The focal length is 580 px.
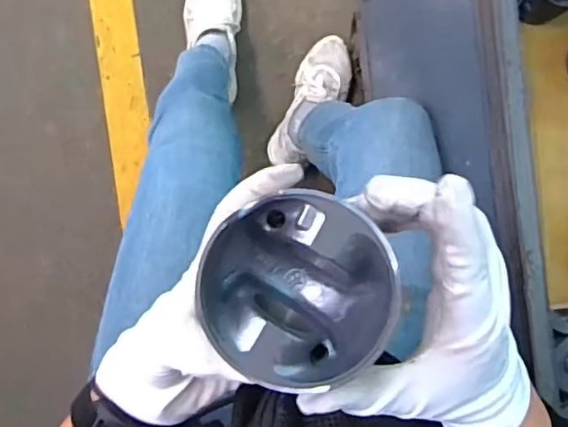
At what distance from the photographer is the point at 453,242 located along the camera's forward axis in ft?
0.818

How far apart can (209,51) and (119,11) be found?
299mm

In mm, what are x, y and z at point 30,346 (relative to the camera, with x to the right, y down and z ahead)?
(-480, 252, 1103)

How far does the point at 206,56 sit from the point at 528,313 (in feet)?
2.031

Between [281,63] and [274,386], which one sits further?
[281,63]

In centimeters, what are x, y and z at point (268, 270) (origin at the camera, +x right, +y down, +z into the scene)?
(-0.8, 3.0, 30.9)

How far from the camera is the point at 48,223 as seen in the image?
3.609 ft

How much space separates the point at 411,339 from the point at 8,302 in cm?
98.8

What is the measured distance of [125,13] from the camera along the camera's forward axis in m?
1.103

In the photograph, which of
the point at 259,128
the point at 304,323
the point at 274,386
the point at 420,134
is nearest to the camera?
the point at 274,386

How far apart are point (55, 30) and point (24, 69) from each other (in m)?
0.091

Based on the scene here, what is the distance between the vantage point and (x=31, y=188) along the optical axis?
1082 mm

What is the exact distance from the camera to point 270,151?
107.7cm

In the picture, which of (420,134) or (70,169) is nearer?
(420,134)

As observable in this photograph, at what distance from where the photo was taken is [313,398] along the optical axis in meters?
0.275

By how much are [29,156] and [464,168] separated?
817 millimetres

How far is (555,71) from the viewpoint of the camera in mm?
860

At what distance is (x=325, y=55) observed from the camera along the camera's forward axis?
3.431 feet

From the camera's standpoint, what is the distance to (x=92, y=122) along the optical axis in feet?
3.760

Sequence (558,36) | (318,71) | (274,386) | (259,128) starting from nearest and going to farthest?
(274,386)
(558,36)
(318,71)
(259,128)

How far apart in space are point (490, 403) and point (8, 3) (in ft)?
3.512

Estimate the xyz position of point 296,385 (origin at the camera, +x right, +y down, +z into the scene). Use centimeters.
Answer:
(0.6, 7.6, 25.9)

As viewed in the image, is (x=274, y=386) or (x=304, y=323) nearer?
(x=274, y=386)
